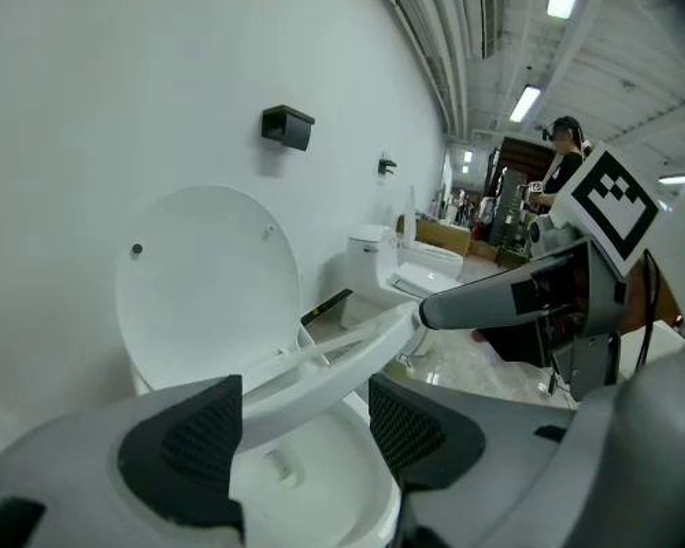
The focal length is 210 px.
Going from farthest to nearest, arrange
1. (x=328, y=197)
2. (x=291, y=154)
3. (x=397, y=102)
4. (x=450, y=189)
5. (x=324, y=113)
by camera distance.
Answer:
1. (x=450, y=189)
2. (x=397, y=102)
3. (x=328, y=197)
4. (x=324, y=113)
5. (x=291, y=154)

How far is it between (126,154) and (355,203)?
49.11 inches

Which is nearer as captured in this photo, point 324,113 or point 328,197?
point 324,113

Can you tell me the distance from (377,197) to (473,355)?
137.2cm

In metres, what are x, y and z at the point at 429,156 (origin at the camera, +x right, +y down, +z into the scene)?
(1.422, -1.825, 2.995)

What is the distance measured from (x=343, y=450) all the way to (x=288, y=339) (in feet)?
0.990

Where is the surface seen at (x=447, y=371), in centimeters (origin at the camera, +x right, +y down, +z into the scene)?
(63.7, 57.1, 113.3)

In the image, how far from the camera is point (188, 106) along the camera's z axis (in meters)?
0.367

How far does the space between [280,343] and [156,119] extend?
2.144ft

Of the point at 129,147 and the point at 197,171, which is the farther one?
the point at 197,171

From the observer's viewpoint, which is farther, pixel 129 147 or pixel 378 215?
pixel 378 215

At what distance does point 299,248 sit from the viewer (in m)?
1.002

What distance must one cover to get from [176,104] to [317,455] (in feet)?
3.224

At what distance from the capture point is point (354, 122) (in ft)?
3.471

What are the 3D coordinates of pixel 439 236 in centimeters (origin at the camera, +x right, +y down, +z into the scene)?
(105.7, -40.5, 220.4)

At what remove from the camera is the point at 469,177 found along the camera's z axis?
494.9 centimetres

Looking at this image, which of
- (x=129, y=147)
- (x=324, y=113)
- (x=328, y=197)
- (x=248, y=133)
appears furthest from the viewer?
(x=328, y=197)

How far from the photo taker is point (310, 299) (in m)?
1.248

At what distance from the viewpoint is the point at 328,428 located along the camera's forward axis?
1.446 ft

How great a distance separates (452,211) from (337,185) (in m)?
5.373

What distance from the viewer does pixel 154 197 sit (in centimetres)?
38.3

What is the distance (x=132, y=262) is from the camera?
209mm

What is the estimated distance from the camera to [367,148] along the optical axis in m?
1.283
